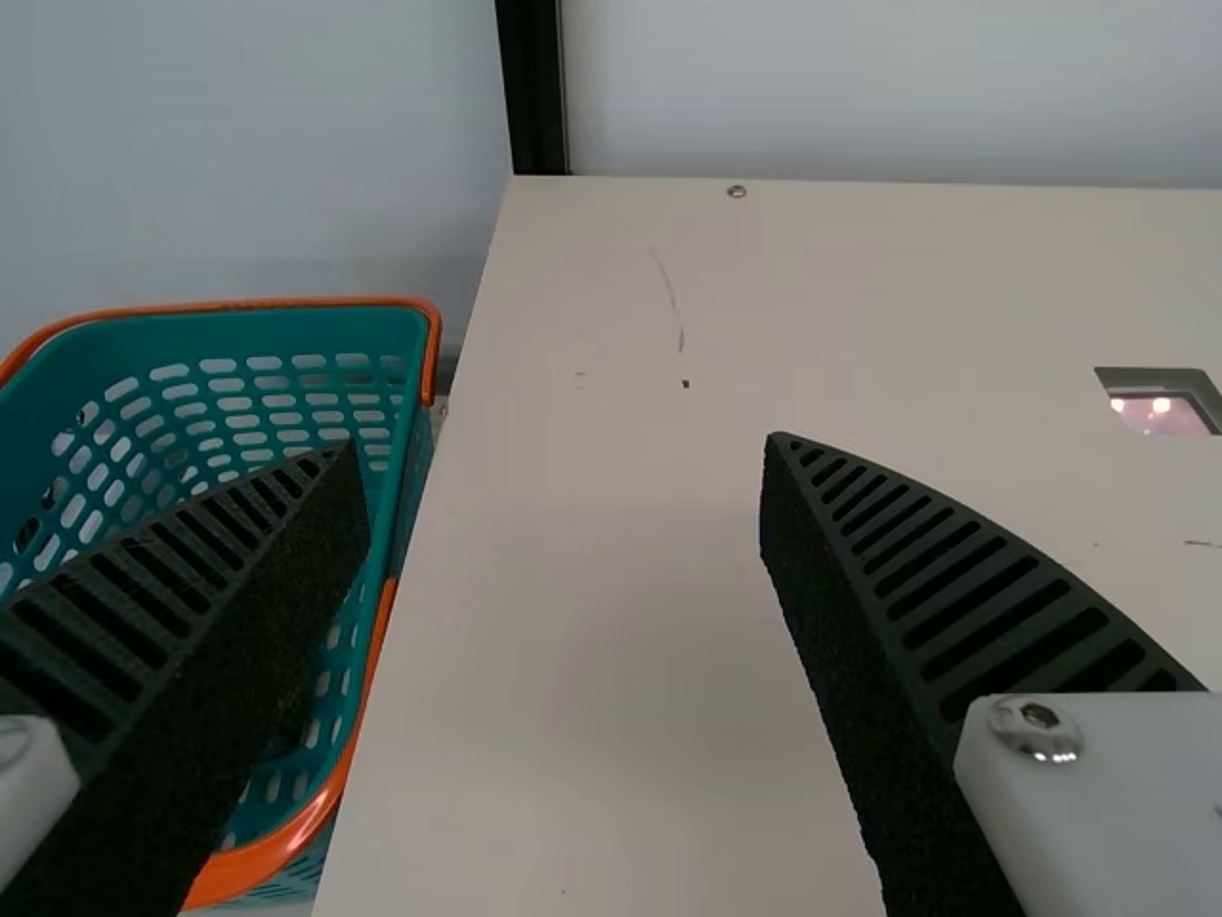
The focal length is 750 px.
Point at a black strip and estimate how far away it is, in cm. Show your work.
Pixel: (524, 85)
Opposite edges: (505, 89), (562, 85)
Span in pixels = √((562 - 505)² + (89 - 85)²) = 57 px
Real span ≈ 4.0 cm
Distance = focal length · real span / span in pixels = 750 · 4.0 / 57 = 52.6 cm
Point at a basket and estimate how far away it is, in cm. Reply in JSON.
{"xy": [142, 409], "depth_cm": 55.2}
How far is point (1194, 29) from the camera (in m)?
0.516
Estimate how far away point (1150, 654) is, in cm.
7.8
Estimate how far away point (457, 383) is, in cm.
41.1
